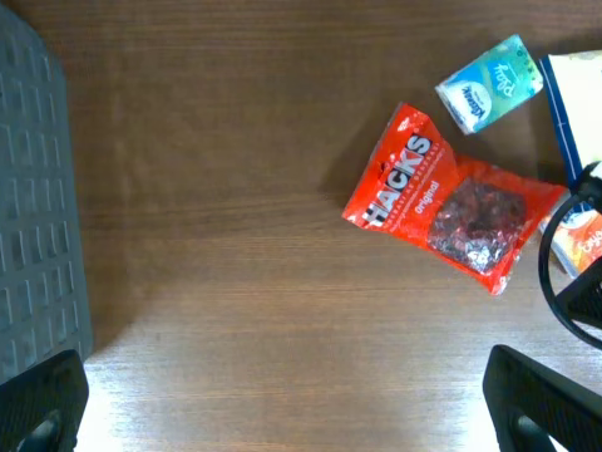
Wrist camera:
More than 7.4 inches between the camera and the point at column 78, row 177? Yes
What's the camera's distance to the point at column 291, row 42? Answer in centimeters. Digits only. 37.9
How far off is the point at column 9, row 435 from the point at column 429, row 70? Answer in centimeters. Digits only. 39.8
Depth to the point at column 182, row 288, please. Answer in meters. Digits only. 0.404
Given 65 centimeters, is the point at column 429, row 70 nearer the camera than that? Yes
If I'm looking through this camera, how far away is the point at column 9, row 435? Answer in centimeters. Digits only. 6.8
